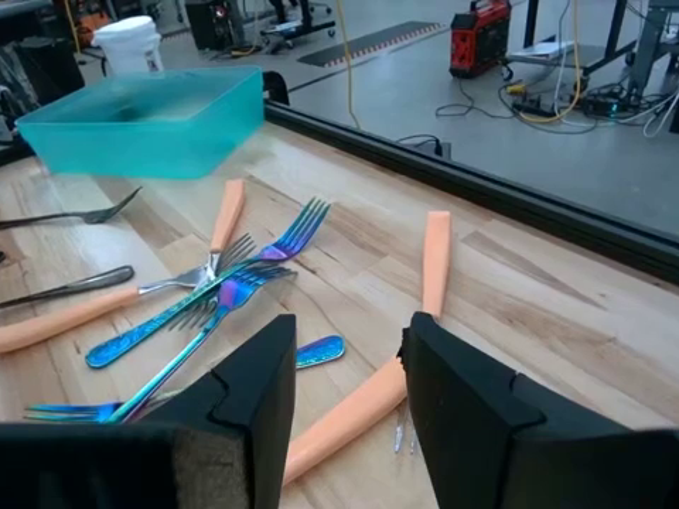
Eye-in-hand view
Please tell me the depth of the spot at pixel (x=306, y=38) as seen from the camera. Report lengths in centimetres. 514.6 cm
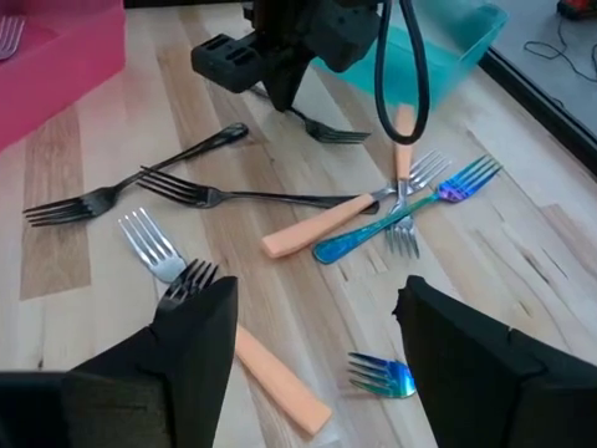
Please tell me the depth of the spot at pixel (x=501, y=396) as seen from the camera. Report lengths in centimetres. 6.3 cm
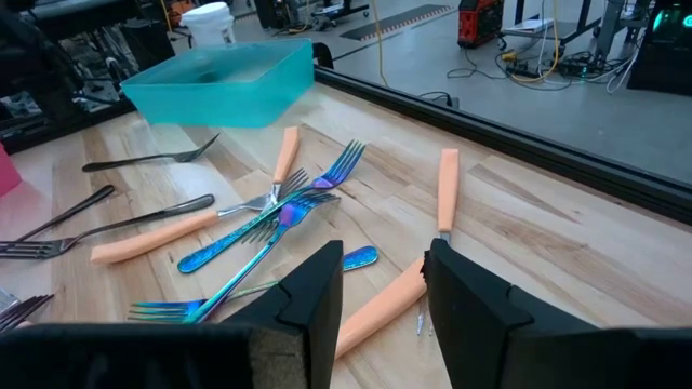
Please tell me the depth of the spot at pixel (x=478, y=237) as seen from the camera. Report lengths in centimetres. 26.9 cm
